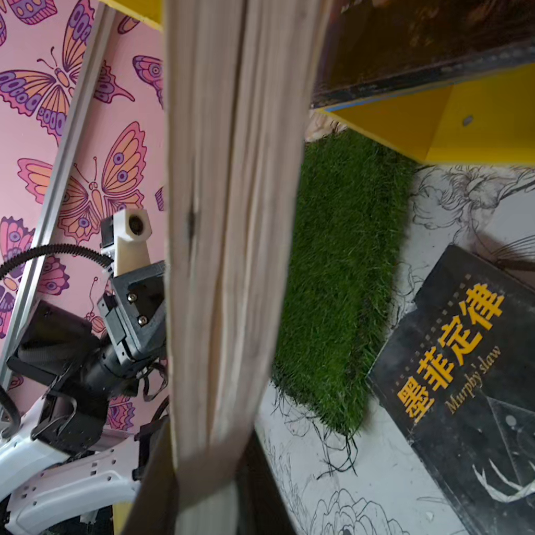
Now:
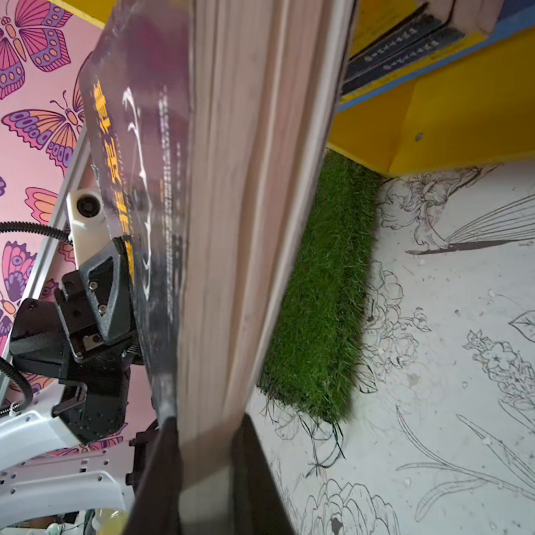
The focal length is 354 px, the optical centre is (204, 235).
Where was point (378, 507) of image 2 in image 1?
[395, 532]
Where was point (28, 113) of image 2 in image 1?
[14, 74]
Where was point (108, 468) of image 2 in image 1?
[116, 467]
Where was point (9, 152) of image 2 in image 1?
out of view
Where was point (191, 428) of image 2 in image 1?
moved
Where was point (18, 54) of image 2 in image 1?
out of view
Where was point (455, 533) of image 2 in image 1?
out of view
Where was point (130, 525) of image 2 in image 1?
on the gripper
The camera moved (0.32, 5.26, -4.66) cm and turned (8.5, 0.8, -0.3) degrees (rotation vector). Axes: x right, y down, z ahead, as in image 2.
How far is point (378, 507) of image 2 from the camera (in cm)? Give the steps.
Match in image 1: (395, 532)
Lens distortion: small, but non-square pixels can throw off triangulation
Estimated depth ≈ 30.3 cm
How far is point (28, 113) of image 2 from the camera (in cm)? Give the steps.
Match in image 1: (14, 74)
Lens distortion: small, but non-square pixels can throw off triangulation
Estimated depth ≈ 69.2 cm
